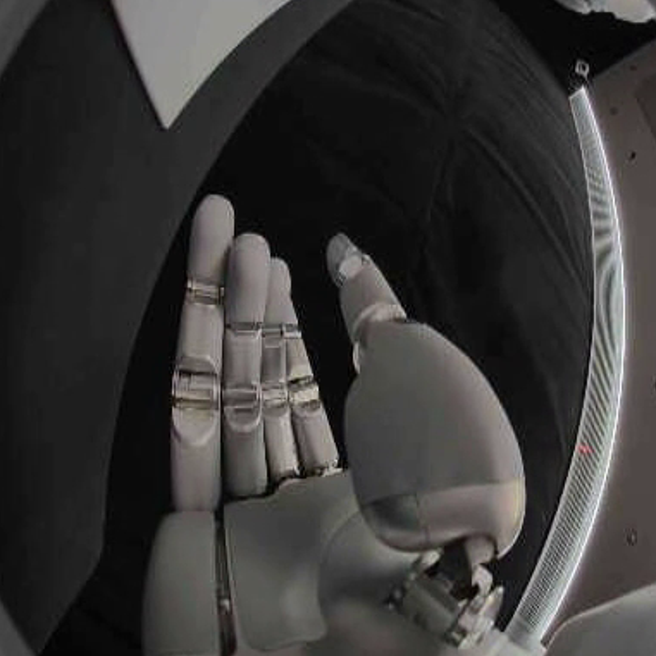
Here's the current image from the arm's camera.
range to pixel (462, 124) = 0.74 meters.
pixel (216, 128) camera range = 0.21 meters.
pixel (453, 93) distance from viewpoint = 0.73 meters.
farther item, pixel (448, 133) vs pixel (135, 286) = Pixel (448, 133).
